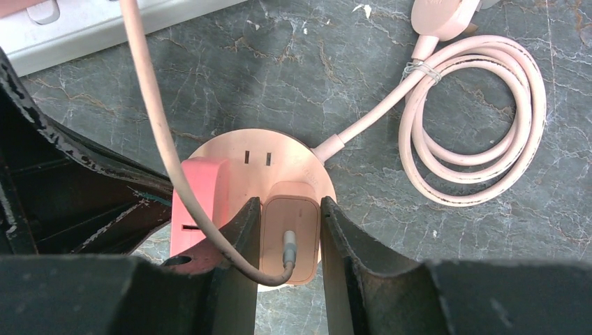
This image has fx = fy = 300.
1. If tape were laid horizontally from the left edge of the picture, which would it reach only using more tape, the peach charger plug at 289,229 or the white power strip at 104,28? Return JSON.
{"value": "the peach charger plug"}
2. Quick one: tapping the peach charger plug at 289,229 to move it farther from the white power strip at 104,28. left or right side, as seen in the image? Return JSON.
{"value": "left"}
3. Which side of the photo, bottom or top, should a crop start from so that the peach charger plug at 289,229 disappears before the white power strip at 104,28? Return JSON.
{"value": "bottom"}
